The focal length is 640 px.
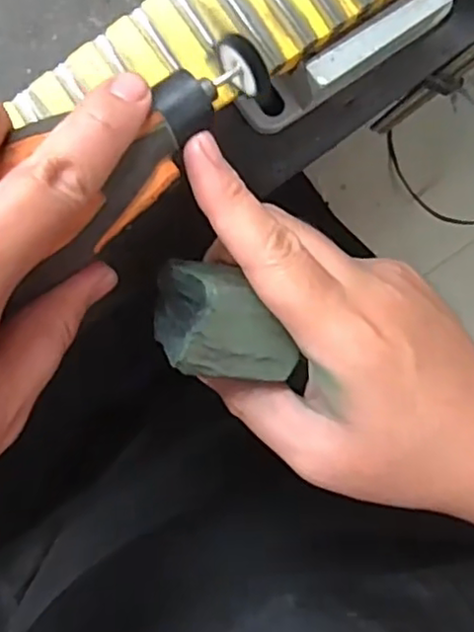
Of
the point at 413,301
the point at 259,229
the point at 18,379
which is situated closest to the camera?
the point at 18,379

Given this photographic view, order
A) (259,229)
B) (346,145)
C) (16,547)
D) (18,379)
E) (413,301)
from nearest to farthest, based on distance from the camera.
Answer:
(18,379) < (259,229) < (413,301) < (16,547) < (346,145)

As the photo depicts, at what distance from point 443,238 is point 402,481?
34.40 inches

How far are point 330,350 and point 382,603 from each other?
0.341 feet

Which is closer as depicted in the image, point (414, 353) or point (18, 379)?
point (18, 379)

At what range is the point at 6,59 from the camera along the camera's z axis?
29.8 centimetres

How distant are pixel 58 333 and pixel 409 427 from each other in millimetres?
133

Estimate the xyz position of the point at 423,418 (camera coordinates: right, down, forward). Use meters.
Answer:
(0.069, 0.036, 0.252)

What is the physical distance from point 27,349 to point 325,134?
18.2cm

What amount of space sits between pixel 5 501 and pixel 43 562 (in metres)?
0.052

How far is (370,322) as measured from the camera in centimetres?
24.3

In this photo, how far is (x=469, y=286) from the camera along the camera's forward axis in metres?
1.081

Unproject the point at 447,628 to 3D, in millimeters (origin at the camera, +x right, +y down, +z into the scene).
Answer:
(76, 112, 258)

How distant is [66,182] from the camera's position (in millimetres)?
185

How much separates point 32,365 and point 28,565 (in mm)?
315

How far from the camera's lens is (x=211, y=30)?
240 mm

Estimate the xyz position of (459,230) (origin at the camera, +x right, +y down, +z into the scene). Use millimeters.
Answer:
(363, -145, 1062)

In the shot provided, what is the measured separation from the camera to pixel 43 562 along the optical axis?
454mm

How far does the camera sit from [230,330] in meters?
0.249

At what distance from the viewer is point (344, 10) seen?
9.61 inches

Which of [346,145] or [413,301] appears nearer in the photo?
[413,301]

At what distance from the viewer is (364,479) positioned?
0.260 meters

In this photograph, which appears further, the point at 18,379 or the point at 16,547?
the point at 16,547
